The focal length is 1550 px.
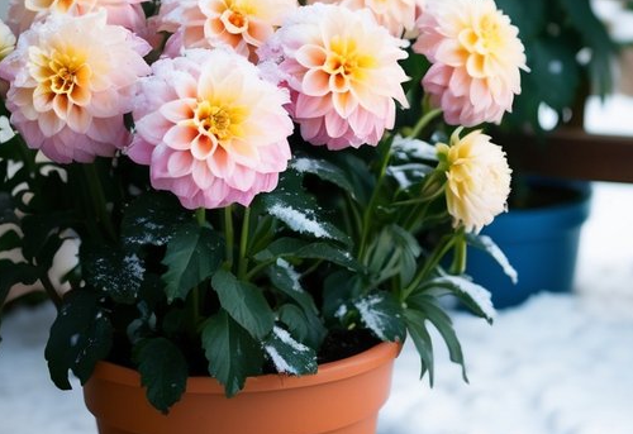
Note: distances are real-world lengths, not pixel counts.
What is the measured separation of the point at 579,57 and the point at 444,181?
1.15m

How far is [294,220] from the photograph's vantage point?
1632 mm

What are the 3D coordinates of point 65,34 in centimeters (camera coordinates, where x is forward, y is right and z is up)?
(159, -25, 18)

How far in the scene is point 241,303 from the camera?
1624 millimetres

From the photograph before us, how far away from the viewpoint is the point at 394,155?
1.84m

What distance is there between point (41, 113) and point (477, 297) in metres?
0.56

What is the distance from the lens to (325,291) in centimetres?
177

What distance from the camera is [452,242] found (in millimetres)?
1816

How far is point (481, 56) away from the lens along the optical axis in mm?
1689

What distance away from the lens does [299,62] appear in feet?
5.26

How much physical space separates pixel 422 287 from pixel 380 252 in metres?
0.07

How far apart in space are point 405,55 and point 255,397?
0.41m

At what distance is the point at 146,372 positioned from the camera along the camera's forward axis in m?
1.68

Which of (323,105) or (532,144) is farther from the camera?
(532,144)

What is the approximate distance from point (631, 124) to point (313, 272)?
9.14 ft

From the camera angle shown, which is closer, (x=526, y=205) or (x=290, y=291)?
(x=290, y=291)

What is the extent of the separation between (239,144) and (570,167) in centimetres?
148

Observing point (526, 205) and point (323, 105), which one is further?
point (526, 205)

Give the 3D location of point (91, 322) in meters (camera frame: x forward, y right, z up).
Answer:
(1.72, -0.24, -0.11)

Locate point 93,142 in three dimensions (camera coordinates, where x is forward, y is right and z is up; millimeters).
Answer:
(1627, -228, 77)

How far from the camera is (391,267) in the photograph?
1.81 meters
